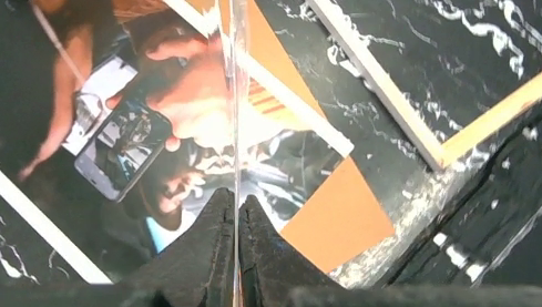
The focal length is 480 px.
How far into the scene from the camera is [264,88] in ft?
1.776

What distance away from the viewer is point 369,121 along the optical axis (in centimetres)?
54.9

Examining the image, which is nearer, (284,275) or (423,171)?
(284,275)

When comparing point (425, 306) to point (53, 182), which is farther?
point (53, 182)

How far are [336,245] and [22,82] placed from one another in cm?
39.3

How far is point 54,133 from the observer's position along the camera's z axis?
516mm

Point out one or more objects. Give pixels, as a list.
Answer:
- clear sheet (234, 73)

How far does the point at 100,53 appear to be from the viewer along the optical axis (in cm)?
53.6

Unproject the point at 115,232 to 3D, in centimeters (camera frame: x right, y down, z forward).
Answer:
(-16.5, 8.3, 50.2)

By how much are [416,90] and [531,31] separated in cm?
16.4

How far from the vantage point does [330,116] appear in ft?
1.790

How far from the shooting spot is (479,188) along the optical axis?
0.547 meters

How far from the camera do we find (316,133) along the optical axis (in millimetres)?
536

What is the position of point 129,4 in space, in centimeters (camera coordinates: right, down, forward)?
(-16.7, -17.4, 54.9)

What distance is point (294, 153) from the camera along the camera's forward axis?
53.1 centimetres

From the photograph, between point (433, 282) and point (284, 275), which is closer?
point (284, 275)

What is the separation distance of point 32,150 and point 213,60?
224 millimetres

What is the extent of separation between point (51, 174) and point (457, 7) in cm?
50.9
